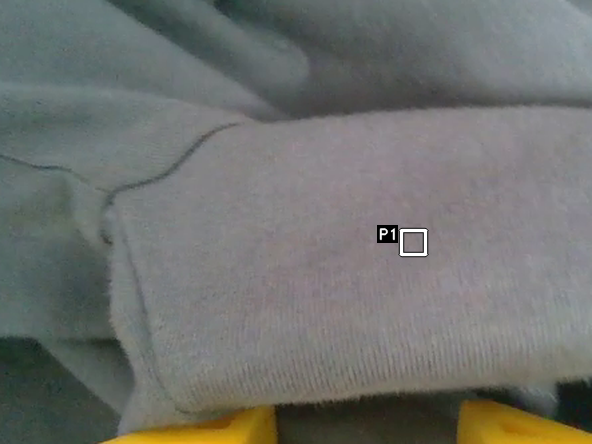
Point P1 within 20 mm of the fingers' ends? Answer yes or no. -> no
